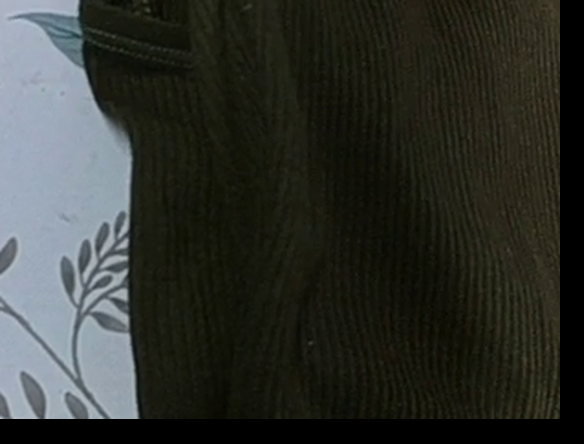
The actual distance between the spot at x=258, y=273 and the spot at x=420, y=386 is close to 1.4 inches.
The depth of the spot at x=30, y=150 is 4.4 inches.
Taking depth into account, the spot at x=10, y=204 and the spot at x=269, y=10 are 2.6 inches apart.
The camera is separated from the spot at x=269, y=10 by 5.1 inches.
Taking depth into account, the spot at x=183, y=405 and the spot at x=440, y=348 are 1.9 inches apart.
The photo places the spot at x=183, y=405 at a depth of 3.9 inches.
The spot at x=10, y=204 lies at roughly 4.2 inches from the camera.
